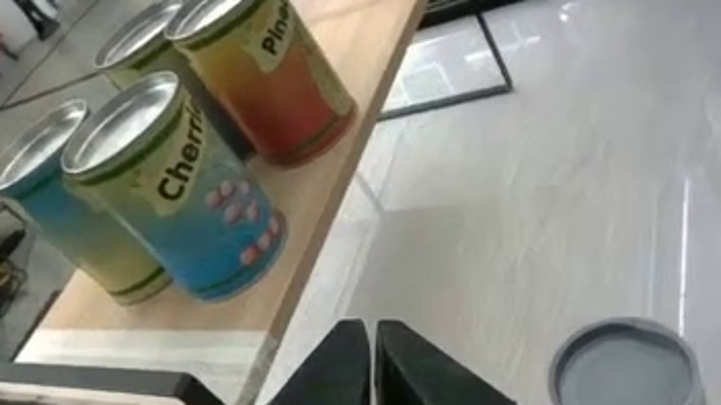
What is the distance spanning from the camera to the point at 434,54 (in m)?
0.704

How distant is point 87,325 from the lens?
14.84 inches

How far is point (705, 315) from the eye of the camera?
1.212ft

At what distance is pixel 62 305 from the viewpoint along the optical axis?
40.6 cm

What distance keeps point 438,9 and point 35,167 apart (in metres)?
0.523

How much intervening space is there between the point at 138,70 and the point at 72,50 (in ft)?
15.913

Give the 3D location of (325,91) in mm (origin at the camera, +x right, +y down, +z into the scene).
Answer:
(-20, -62, 375)

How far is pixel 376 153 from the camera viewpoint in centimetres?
63.1

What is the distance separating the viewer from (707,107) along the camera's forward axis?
18.70 inches

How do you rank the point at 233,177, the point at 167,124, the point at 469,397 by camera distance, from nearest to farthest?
the point at 469,397
the point at 167,124
the point at 233,177

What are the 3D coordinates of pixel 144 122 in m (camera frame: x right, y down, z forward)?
(-0.094, -0.035, 0.283)

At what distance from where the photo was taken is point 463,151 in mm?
571

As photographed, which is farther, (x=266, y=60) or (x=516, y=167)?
(x=516, y=167)

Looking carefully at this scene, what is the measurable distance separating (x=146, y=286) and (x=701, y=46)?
436mm

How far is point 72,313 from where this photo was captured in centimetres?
39.4

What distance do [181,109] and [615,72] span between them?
38.4cm

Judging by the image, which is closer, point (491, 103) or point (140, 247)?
point (140, 247)
